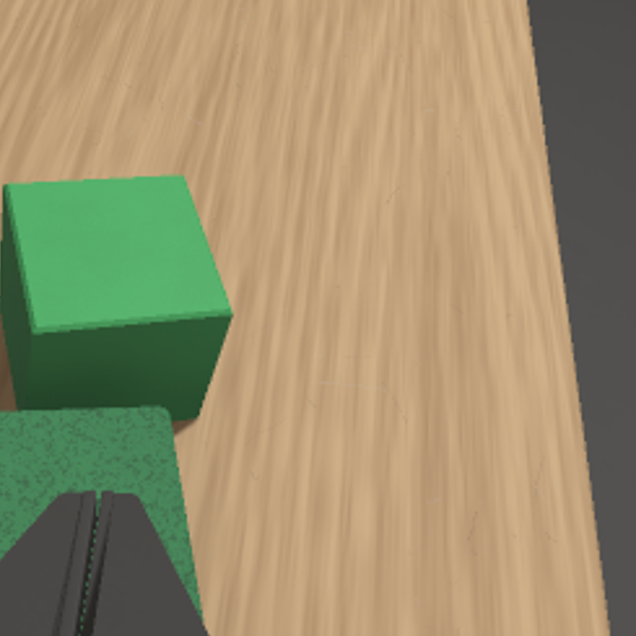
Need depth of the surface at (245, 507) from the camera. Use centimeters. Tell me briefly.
The surface at (245, 507) appears at a camera distance of 30 centimeters.
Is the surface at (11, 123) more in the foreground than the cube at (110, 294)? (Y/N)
N
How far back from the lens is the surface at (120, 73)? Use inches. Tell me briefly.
The surface at (120, 73) is at a depth of 16 inches.
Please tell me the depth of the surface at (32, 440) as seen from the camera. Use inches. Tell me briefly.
The camera sees the surface at (32, 440) at a depth of 10 inches.
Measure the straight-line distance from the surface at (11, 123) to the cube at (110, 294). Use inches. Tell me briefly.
The straight-line distance between the surface at (11, 123) and the cube at (110, 294) is 6 inches.
